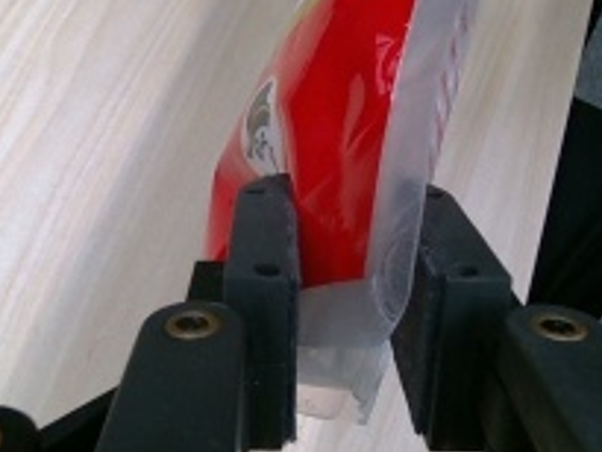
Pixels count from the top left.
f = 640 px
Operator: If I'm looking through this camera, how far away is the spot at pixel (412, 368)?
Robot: 3.6 inches
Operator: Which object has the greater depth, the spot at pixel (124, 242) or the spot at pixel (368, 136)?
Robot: the spot at pixel (124, 242)
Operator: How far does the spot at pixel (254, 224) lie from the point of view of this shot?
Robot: 3.9 inches
